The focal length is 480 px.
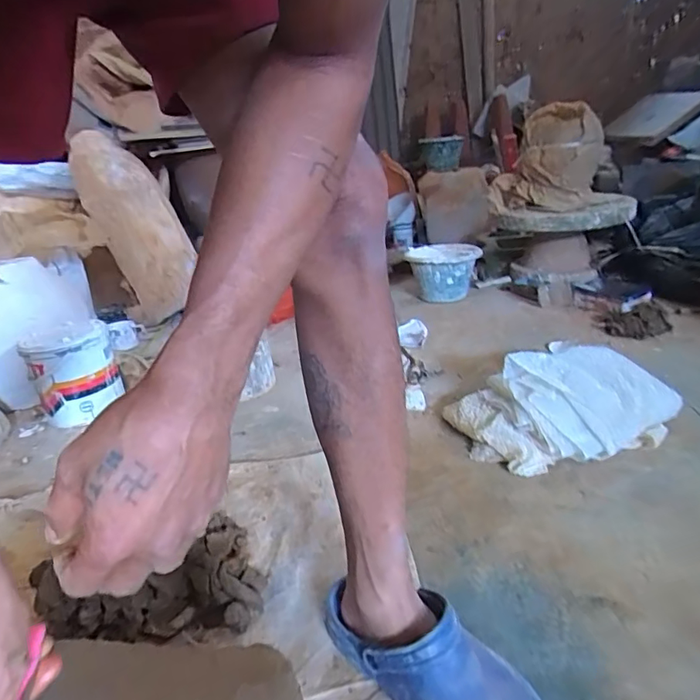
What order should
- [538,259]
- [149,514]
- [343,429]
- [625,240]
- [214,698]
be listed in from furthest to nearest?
[538,259]
[625,240]
[343,429]
[214,698]
[149,514]

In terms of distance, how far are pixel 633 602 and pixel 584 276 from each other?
1266 mm

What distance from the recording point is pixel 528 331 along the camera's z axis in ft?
4.302

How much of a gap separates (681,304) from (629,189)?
1098 mm

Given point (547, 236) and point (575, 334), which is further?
point (547, 236)

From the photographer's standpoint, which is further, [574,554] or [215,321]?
[574,554]

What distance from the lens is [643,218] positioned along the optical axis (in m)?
1.728

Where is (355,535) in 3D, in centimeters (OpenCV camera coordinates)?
(0.6, 18.7, 48.8)

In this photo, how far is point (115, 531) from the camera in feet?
0.848

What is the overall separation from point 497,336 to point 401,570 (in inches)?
37.30

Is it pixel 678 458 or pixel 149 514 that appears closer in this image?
pixel 149 514

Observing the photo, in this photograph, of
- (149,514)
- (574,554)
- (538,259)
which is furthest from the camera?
(538,259)

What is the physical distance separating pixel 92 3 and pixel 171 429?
1.244 ft

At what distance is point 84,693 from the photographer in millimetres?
329

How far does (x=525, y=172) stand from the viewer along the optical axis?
1564 millimetres

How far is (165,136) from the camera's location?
1825 millimetres

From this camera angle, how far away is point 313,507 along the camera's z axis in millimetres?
752

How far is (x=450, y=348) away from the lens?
4.346ft

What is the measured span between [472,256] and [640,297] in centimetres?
49.1

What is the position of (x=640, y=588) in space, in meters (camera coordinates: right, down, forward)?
(0.349, 0.287, 0.582)

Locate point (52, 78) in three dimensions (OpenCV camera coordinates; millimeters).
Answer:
(-271, -248, 441)

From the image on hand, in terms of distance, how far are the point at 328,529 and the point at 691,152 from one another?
8.409ft

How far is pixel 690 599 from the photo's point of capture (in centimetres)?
56.2
